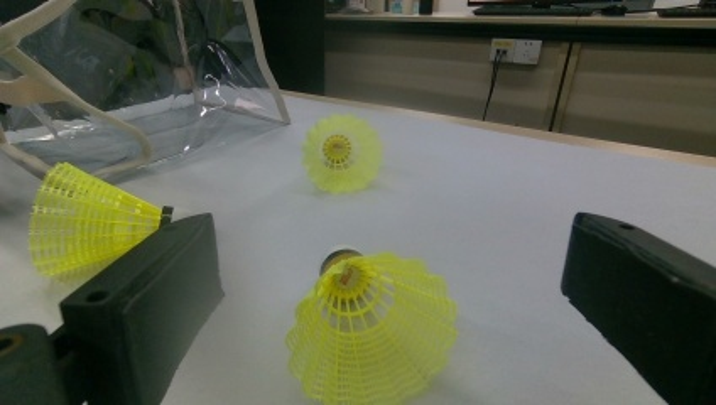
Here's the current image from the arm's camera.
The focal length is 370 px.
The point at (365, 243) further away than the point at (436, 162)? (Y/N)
N

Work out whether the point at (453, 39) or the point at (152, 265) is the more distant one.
the point at (453, 39)

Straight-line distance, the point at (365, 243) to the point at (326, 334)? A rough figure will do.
around 83 millimetres

